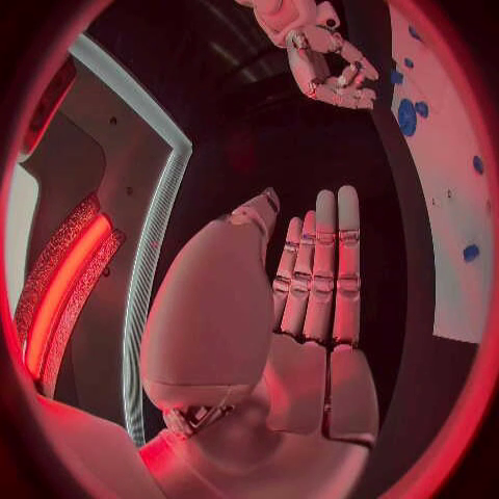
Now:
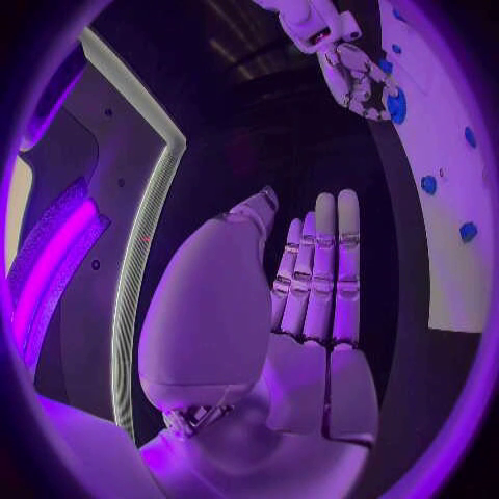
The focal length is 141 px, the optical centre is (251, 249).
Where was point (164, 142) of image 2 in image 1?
[170, 148]
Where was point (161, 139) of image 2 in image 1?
[167, 145]
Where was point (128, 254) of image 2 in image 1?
[138, 259]
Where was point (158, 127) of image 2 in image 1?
[163, 133]
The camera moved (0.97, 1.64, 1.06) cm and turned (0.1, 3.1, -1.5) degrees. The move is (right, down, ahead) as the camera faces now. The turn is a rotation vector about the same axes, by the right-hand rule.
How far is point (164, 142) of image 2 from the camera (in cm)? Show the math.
In image 1: (170, 148)
Lens distortion: too large to triangulate
Estimated depth ~ 131.2 cm
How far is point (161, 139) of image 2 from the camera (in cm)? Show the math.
In image 1: (167, 145)
Lens distortion: too large to triangulate
Estimated depth ~ 127.0 cm
